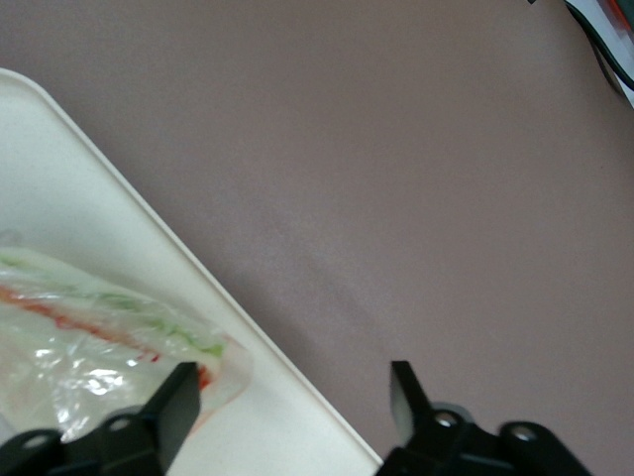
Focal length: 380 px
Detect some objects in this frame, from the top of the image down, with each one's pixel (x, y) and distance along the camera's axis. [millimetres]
white tray: [65, 201], 225 mm
plastic wrapped sandwich: [77, 348], 188 mm

